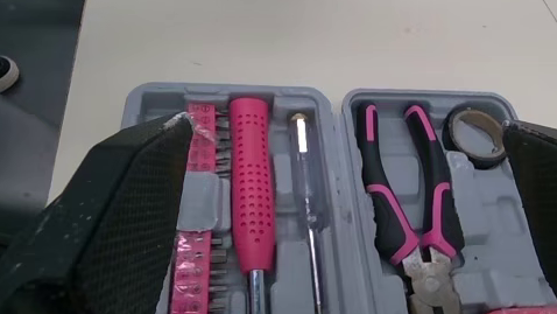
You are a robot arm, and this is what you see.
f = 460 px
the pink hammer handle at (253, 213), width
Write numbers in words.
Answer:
Two centimetres
